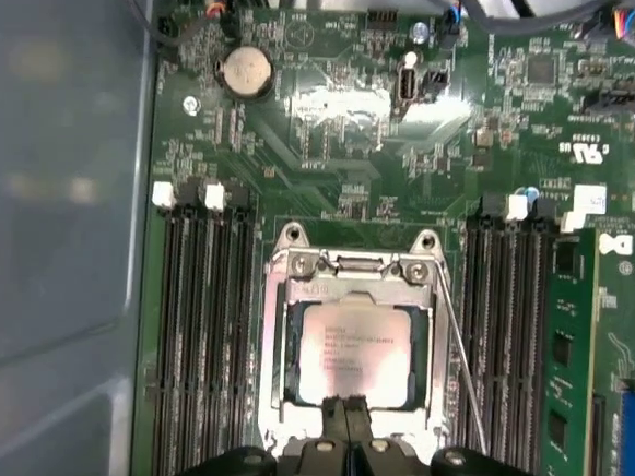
(1) Would the cpu located at (349, 352) be farther from the viewpoint than point (23, 439)? Write 1 for yes and 0 for no.
Solution: 1
(2) At what distance from the camera does point (65, 421) appear? In centimeters, please. Leave out the unit.
Solution: 13.9
(3) Let me check the distance from the cpu located at (349, 352) to point (270, 321). In centimeters, please. Leave out the unit.
Solution: 3.4
(4) Camera-to-point (614, 260) range? In centimeters, please. Leave out the unit.
Solution: 17.7
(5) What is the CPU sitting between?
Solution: The CPU sits between two banks of long dark memory slots.
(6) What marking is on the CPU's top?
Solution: Lines of small printed text
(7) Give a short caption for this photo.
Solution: Gripper over a computer motherboard
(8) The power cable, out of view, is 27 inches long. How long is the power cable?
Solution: The power cable is 27 inches long.
